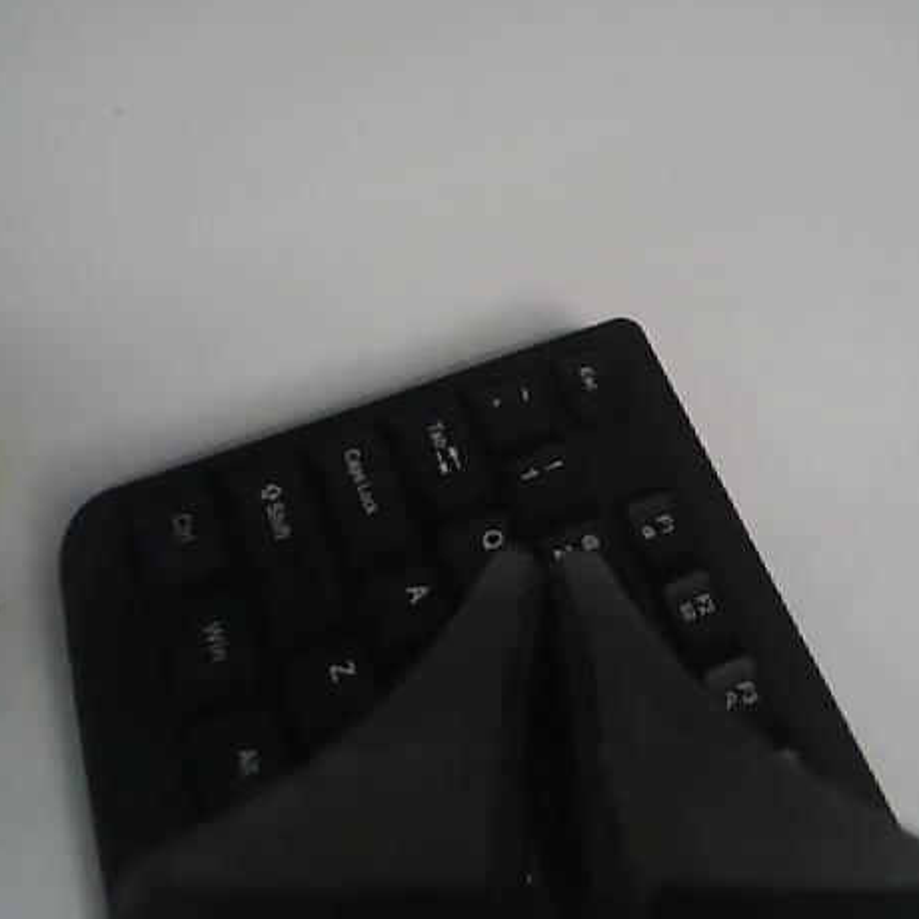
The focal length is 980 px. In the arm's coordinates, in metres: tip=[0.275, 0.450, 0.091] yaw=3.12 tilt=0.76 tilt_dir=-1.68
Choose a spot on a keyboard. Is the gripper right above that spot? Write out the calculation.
Keyboard: at (194, 560)
Spot straight below the gripper: (487, 736)
Gap right in the picture ≈ -0.063 m
Gap up in the picture ≈ 0.032 m
Picture right, in the arm's axes = (cos(yaw), sin(yaw)) = (cos(3.12), sin(3.12)) = (-1.000, 0.022)
Picture up, in the arm's axes = (-sin(yaw), cos(yaw)) = (-0.022, -1.000)
Move = gap right · picture right + gap up · picture up = -0.063 · (-1.000, 0.022) + 0.032 · (-0.022, -1.000) = (0.062, -0.033) m
Target = tip + move = (0.275, 0.450) + (0.062, -0.033) = (0.337, 0.417) m
Distance to move = √(0.062² + (-0.033)²) = 0.070 m
Lined up (within 0.02 m)? 0.070 ≥ 0.02, so no
